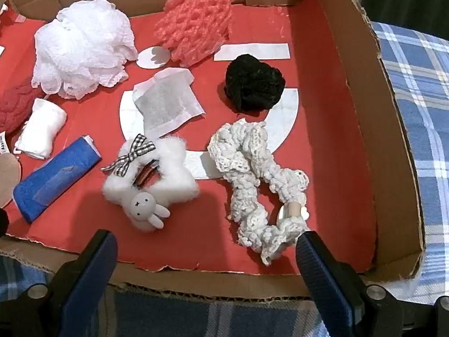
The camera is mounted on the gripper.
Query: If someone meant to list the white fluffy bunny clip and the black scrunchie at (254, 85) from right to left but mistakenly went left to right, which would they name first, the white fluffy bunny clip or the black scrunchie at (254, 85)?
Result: the white fluffy bunny clip
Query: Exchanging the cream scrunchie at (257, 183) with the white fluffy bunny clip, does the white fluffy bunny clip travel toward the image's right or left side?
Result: right
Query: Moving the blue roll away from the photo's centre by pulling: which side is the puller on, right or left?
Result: left
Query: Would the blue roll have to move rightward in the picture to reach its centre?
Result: yes
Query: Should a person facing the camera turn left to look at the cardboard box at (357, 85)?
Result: yes
